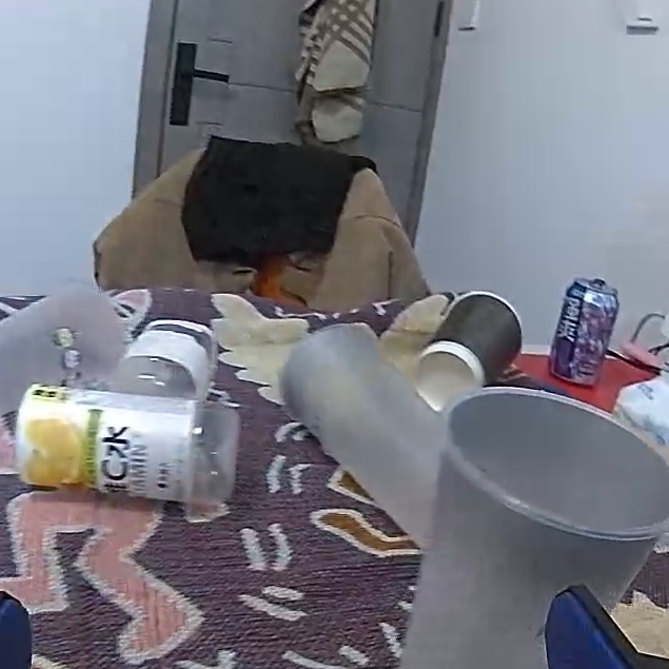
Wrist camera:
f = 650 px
Q1. From the camera's view, which of right or left makes the statement 'the frosted cup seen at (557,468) lies to the ___ of the labelled bottle seen at (95,439)' true?
A1. right

Q2. If the photo were rotated 90 degrees counterclockwise, would the frosted cup appear above or below the labelled bottle seen at (95,439)?
A2. above

Q3. Does the labelled bottle seen at (95,439) fail to be nearer the lens than the frosted cup?
A3. yes

